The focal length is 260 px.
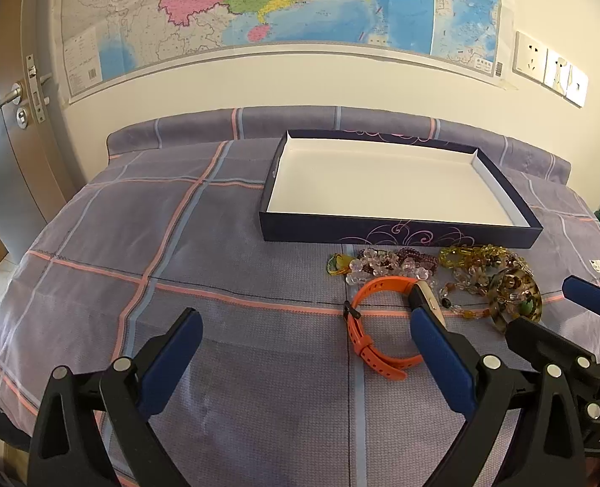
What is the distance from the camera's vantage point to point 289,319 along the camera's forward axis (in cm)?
17.3

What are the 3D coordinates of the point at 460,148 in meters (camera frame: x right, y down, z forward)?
(0.243, -0.143, 0.318)

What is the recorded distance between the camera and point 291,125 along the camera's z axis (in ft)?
1.29

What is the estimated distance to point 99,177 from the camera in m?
0.32

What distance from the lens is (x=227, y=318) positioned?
172 millimetres

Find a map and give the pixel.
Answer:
(261, 7)

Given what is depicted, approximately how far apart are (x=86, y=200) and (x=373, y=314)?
1.287ft

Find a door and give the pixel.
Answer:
(9, 133)

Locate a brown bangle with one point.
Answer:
(513, 301)

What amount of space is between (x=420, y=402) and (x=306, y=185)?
23.8 centimetres

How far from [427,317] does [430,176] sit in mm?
263

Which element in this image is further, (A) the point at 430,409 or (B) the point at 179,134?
(B) the point at 179,134

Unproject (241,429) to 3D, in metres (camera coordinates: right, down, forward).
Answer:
(-0.034, 0.107, 0.118)

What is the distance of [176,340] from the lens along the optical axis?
3.25 inches

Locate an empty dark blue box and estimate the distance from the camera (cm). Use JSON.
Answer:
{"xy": [396, 234], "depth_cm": 21.0}

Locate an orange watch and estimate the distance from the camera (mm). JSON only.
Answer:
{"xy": [381, 286], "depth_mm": 180}

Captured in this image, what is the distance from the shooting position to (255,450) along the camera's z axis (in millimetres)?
109

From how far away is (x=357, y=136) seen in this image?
13.00 inches

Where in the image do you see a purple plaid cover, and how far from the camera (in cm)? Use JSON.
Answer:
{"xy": [219, 259], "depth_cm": 21.2}

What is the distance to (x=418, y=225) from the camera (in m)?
0.20

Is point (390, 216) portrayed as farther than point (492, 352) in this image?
Yes

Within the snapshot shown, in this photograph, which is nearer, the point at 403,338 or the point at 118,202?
the point at 403,338

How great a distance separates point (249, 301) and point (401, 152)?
290 mm
